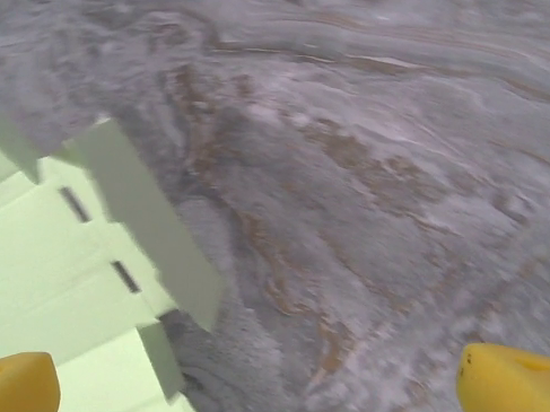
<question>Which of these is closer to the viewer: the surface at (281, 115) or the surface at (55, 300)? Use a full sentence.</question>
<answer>Comparing the surface at (281, 115) with the surface at (55, 300), the nearer to the camera is the surface at (55, 300).</answer>
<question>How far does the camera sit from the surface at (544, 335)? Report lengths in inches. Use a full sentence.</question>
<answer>The camera is separated from the surface at (544, 335) by 9.8 inches.</answer>
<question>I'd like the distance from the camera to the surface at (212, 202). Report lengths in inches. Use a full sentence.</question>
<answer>Measured from the camera, the surface at (212, 202) is 13.3 inches away.</answer>
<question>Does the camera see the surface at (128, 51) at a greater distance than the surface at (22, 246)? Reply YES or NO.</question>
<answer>YES.</answer>
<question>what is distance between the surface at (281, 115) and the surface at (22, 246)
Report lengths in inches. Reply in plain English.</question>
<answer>Straight-line distance, the surface at (281, 115) to the surface at (22, 246): 8.8 inches.</answer>
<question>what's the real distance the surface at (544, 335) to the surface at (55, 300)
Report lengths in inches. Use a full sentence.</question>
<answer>The distance of the surface at (544, 335) from the surface at (55, 300) is about 10.6 inches.</answer>
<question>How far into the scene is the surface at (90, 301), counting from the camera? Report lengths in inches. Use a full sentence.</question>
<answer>From the lens, the surface at (90, 301) is about 9.2 inches away.</answer>
